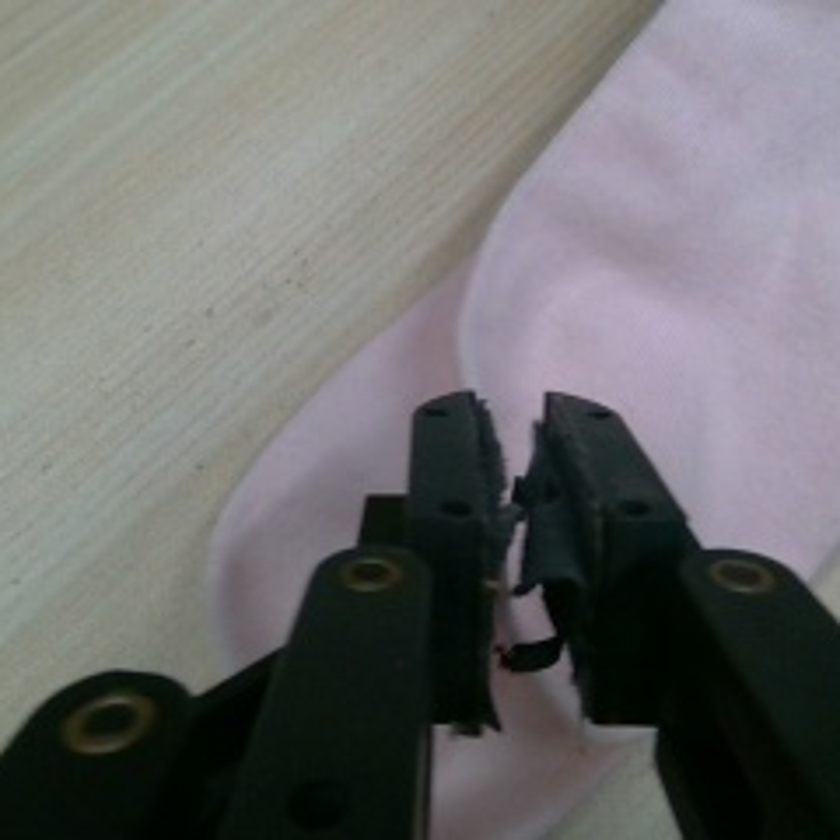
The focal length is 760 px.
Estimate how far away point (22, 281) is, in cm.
13.8
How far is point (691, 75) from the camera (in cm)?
11.6
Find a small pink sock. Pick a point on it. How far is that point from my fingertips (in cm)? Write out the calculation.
Where the fingertips would meet: at (509, 470), depth ≈ 11.4 cm
Small pink sock: at (740, 274), depth ≈ 12.1 cm
Forward = object depth - fingertip depth = 12.1 - 11.4 = 0.7 cm
Right of the fingertips ≈ 3.8 cm
Down from the fingertips ≈ -3.1 cm
Straight-line distance = sqrt(forward^2 + right^2 + down^2) = sqrt(0.7^2 + 3.8^2 + (-3.1)^2) = 5.0 cm
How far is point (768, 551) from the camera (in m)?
0.111
